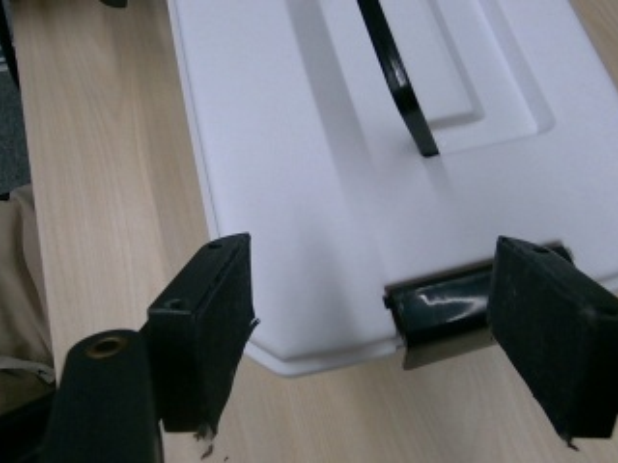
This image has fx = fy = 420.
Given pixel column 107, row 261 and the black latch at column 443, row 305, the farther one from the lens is pixel column 107, row 261.
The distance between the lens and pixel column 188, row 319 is 6.8cm.
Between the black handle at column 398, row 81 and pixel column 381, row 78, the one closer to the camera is the black handle at column 398, row 81.
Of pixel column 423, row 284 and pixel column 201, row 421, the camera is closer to pixel column 201, row 421.
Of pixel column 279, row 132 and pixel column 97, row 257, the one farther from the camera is pixel column 97, row 257.
